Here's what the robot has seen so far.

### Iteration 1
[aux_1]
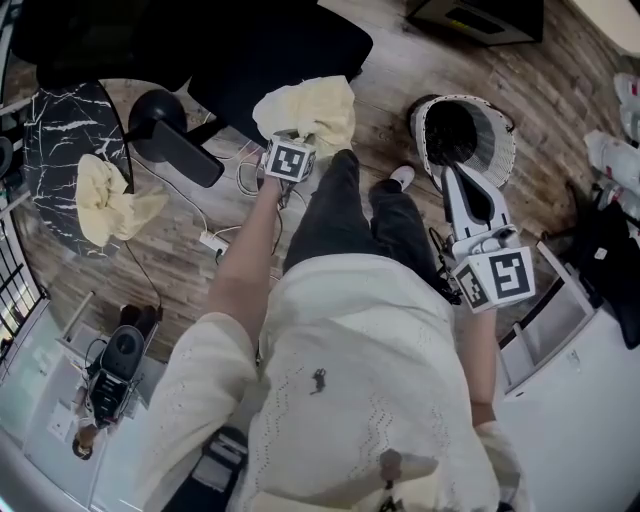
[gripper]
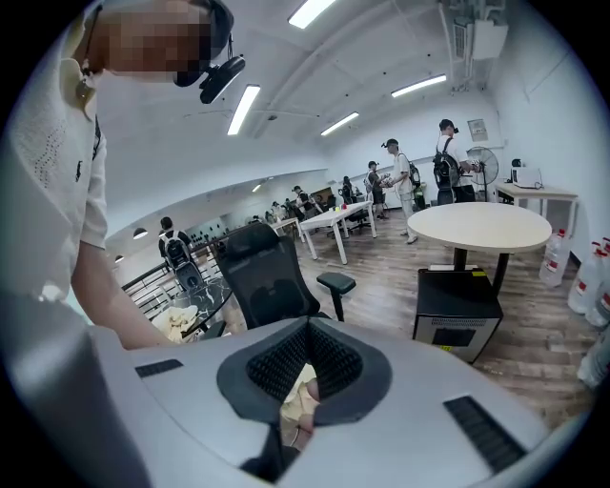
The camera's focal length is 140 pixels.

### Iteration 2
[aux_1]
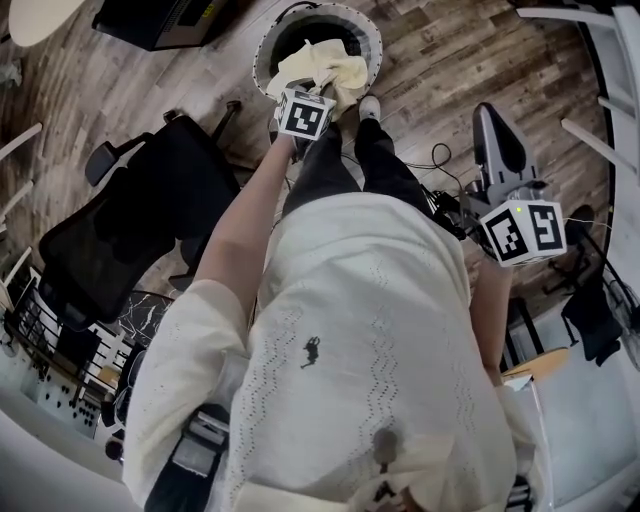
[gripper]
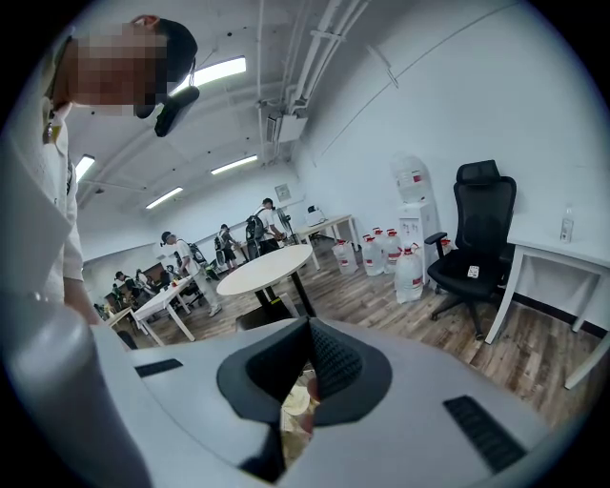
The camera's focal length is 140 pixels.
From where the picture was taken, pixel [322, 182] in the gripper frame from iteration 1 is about 7.02 metres away.
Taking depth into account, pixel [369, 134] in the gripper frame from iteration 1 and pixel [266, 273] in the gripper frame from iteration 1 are 6.37 metres apart.
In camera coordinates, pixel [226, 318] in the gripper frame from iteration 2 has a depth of 2.32 metres.
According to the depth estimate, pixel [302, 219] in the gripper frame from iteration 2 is 6.56 metres from the camera.
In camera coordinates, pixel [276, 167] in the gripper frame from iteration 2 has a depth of 5.92 metres.
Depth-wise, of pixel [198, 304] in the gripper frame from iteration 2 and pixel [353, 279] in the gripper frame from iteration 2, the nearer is pixel [353, 279] in the gripper frame from iteration 2.
